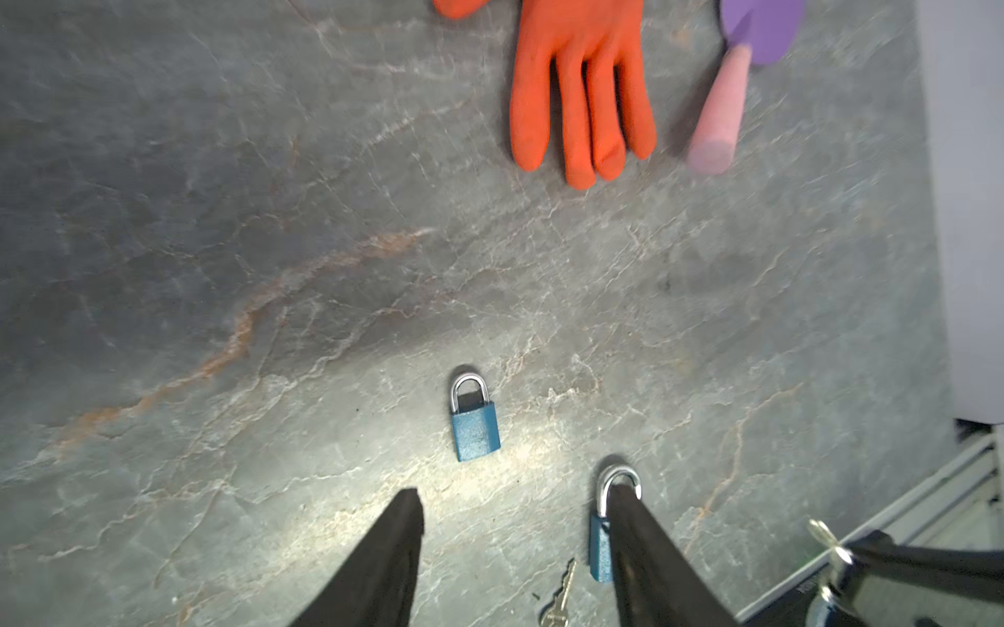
Prompt: What are the coordinates, in meters, of the purple trowel in a camera-centered frame with axes x right, y down, z forward?
Response: (0.183, -0.196, 0.258)

Prompt: Could you estimate the x, y, z coordinates of the orange glove relative to the camera? I'd like them in meters, and the axes are x right, y down, z forward.
Response: (0.036, -0.145, 0.196)

Prompt: The camera defines the axes x right, y down, z forward. What's the position of the blue padlock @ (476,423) relative to it in meters?
Response: (-0.017, 0.057, 0.189)

